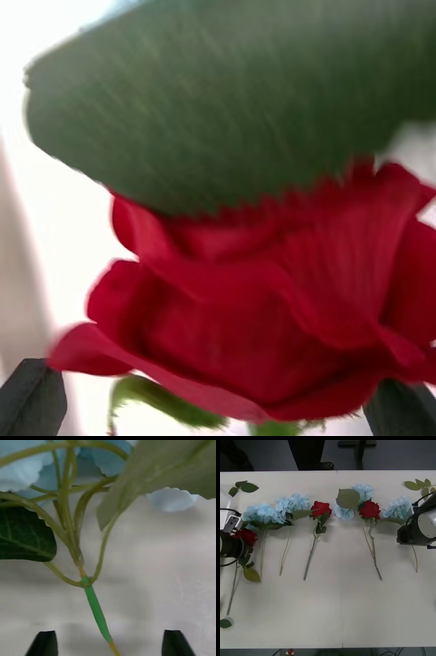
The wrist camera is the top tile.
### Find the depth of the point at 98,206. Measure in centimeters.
The depth is 13.2 centimeters.

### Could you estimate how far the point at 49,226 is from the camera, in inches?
Depth: 5.3 inches.

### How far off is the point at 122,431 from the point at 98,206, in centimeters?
My estimate is 8.8 centimeters.

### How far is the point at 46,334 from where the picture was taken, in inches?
The depth is 5.5 inches.

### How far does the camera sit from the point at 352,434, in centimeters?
About 13.4 centimeters.

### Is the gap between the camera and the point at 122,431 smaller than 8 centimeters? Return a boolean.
false

